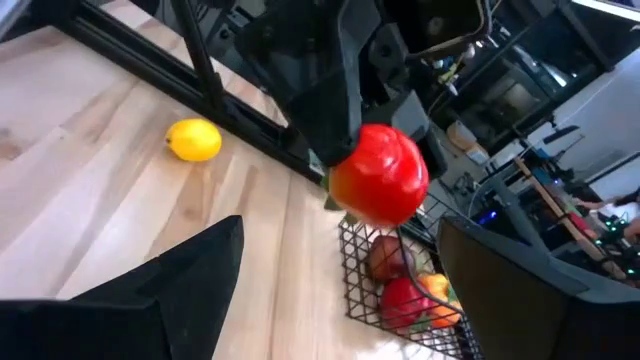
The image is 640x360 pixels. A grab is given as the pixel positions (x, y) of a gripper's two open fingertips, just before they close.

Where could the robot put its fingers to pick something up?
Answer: [[154, 139], [221, 151]]

